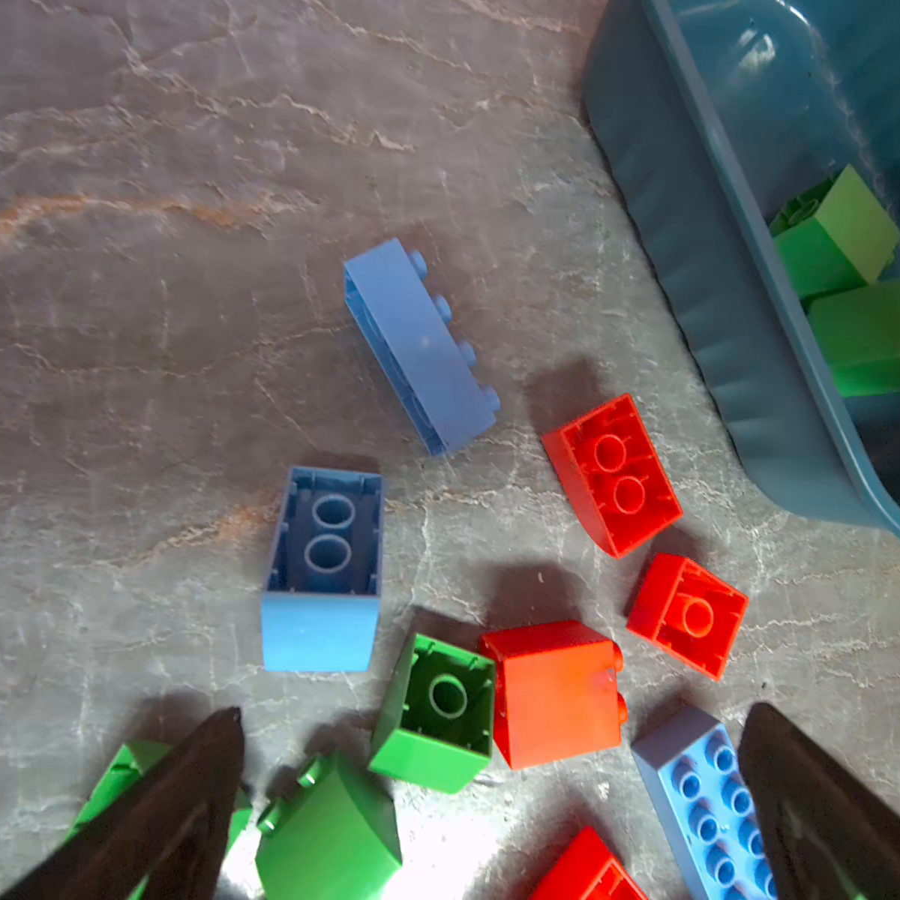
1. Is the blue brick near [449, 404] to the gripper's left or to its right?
left
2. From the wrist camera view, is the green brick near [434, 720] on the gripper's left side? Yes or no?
yes
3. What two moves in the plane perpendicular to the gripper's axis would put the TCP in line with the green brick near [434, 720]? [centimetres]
1.7 centimetres to the left, then 5.7 centimetres down
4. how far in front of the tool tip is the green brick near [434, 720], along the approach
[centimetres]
4.6 centimetres
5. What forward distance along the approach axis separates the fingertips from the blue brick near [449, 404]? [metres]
0.088 metres
